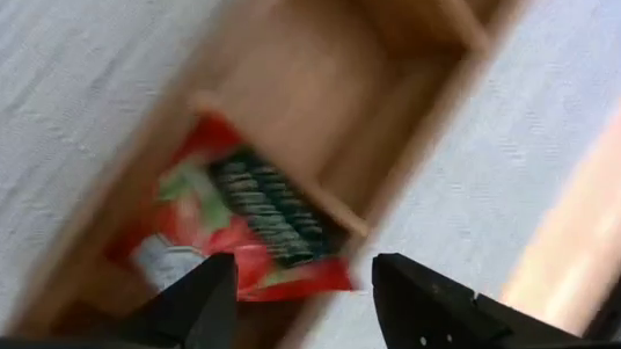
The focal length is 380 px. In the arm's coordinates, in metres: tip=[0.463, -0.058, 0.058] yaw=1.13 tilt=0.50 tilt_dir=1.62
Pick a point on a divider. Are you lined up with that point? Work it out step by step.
Divider: pixel (330, 206)
Where the gripper would land: (237, 223)
Error right in the image ≈ 0.019 m
Error up in the image ≈ 0.012 m
Image right, in the arm's axes = (cos(yaw), sin(yaw)) = (cos(1.13), sin(1.13)) = (0.427, 0.904)
Image up, in the arm's axes = (-sin(yaw), cos(yaw)) = (-0.904, 0.427)
Move = error right * image right + error up * image up = 0.019 * (0.427, 0.904) + 0.012 * (-0.904, 0.427) = (-0.003, 0.022) m
Goal = tip + move = (0.463, -0.058) + (-0.003, 0.022) = (0.460, -0.036) m
Distance to move = sqrt((-0.003)^2 + 0.022^2) = 0.022 m
Lined up (within 0.02 m)? 0.022 >= 0.02, so no
